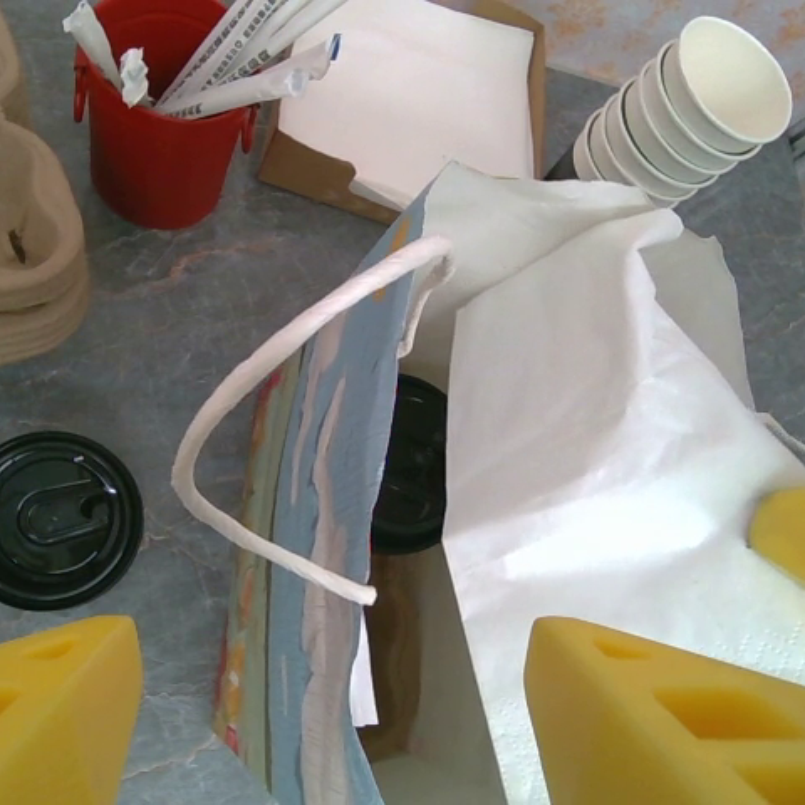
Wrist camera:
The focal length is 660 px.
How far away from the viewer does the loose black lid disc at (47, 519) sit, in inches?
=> 13.5 inches
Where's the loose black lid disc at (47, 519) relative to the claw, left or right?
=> left
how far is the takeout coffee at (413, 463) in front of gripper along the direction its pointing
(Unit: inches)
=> 8.1 inches
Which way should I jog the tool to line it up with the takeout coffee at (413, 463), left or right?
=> right
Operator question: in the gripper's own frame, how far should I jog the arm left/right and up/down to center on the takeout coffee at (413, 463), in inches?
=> right by 1.5 inches and down by 3.6 inches
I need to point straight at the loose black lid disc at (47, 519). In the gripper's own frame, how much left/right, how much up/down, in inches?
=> left by 5.8 inches and down by 5.2 inches
